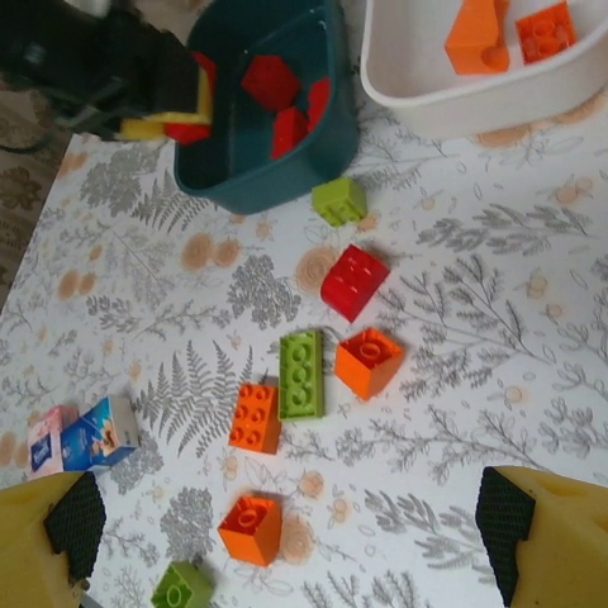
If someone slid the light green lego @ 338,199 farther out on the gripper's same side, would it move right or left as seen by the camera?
right
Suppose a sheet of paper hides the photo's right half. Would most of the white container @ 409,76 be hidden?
yes
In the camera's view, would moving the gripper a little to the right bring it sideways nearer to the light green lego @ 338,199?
yes
